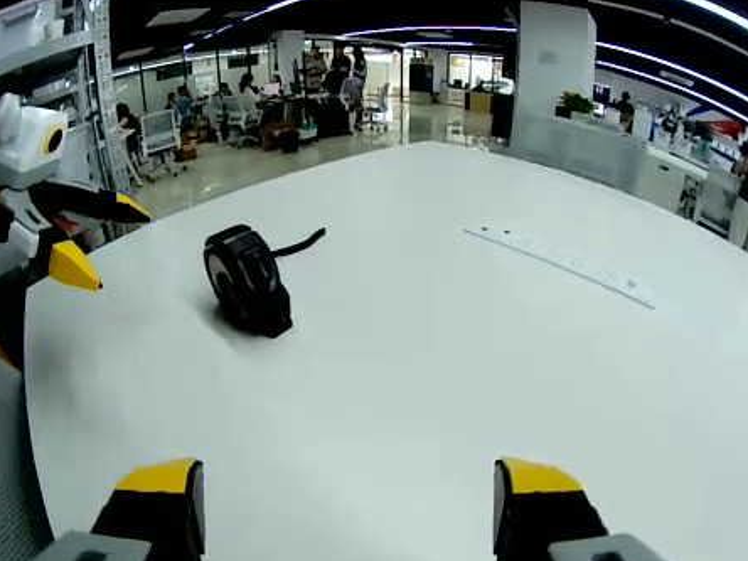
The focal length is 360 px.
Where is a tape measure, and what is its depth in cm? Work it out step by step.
Pixel: (248, 280)
Edge pixels: (259, 334), (263, 239)
Apparent size = sqrt((263 - 259)^2 + (334 - 239)^2) = 95 px
Actual size: about 8.4 cm
Depth = focal length * actual size / apparent size = 360 * 8.4 / 95 = 31.8 cm
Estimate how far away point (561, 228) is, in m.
0.506
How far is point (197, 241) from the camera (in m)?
0.495
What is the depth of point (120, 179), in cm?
85.7
